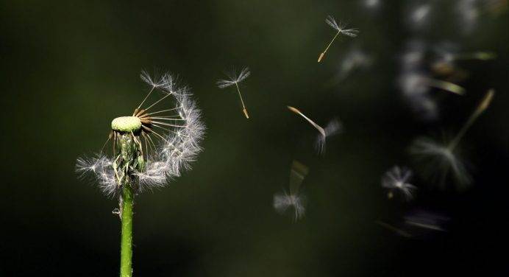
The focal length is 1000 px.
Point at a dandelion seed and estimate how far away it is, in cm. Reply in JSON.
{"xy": [448, 150], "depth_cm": 15.7}
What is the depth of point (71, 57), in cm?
16.2
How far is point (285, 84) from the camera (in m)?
0.165
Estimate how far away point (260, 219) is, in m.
0.168
